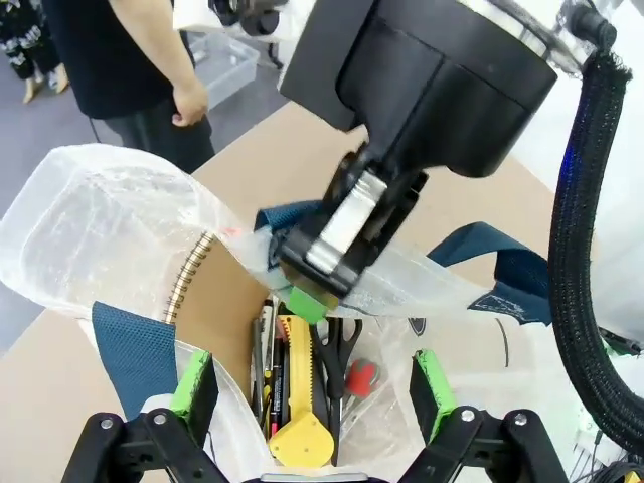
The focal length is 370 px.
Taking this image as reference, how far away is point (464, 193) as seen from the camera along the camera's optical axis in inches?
21.65

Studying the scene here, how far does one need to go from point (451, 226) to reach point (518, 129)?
43.5 centimetres

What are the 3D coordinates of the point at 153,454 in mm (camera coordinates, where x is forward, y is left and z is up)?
(83, 47, -58)

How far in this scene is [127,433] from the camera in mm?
84

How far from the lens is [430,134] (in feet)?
0.34

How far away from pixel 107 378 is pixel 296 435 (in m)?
0.24

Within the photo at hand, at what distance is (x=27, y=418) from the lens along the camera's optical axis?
0.32m

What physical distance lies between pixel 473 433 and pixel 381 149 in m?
0.09

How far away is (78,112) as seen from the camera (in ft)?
5.35

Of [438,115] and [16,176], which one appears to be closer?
[438,115]

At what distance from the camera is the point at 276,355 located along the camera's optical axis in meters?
0.39

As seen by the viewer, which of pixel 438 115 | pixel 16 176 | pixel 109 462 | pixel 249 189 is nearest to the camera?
pixel 109 462

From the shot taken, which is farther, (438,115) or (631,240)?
(631,240)

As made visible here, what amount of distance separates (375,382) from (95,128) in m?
1.87

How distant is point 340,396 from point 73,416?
12.94 inches

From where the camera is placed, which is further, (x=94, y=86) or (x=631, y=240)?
(x=631, y=240)

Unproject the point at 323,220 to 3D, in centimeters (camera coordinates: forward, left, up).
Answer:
(12.1, -0.1, 0.9)

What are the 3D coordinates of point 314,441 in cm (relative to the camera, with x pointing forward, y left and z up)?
(33.6, 0.7, -19.8)

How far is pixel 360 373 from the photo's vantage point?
39.2 cm

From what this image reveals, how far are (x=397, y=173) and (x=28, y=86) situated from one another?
2595 mm

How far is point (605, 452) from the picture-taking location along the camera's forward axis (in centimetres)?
51.1

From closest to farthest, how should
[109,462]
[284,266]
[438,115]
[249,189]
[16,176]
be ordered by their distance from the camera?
[109,462], [438,115], [284,266], [249,189], [16,176]

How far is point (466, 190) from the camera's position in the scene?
55.3 centimetres
